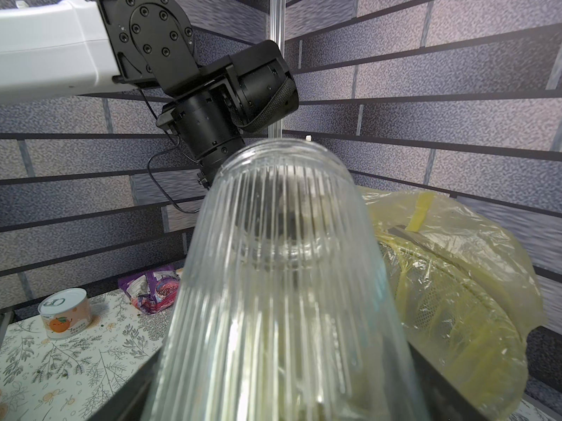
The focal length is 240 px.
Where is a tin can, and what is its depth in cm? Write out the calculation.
Location: (64, 310)
Edge pixels: (58, 291), (74, 334)
Apparent size = sqrt((74 - 58)^2 + (334 - 291)^2) = 46 px
Physical size ≈ 9.3 cm
Depth = focal length * physical size / apparent size = 240 * 9.3 / 46 = 48.5 cm
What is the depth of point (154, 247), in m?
0.697
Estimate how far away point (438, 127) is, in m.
0.483
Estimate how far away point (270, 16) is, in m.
0.726
